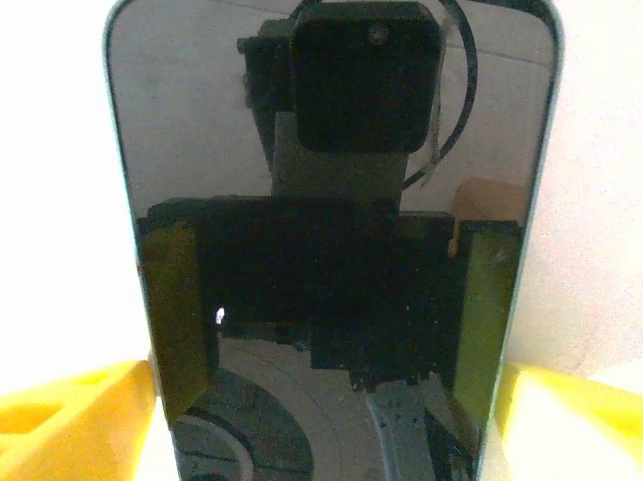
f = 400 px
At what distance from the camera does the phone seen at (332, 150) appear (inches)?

Maybe 3.0 in.

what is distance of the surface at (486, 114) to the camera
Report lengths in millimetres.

I'd say 73 mm.

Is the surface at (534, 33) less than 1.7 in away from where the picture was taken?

no

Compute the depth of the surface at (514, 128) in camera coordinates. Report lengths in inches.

It's 2.9 in away.

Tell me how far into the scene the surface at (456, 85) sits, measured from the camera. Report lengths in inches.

2.8 in or so.

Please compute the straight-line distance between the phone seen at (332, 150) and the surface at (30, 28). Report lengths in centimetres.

Looks like 5.9 cm.

